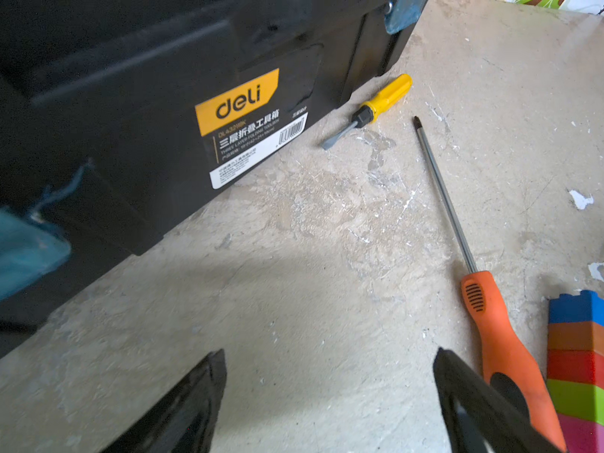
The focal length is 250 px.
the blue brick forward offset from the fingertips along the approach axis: 7cm
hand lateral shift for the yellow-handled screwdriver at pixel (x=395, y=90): 6cm to the right
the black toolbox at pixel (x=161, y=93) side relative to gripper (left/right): Left
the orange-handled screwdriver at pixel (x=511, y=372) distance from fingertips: 13cm
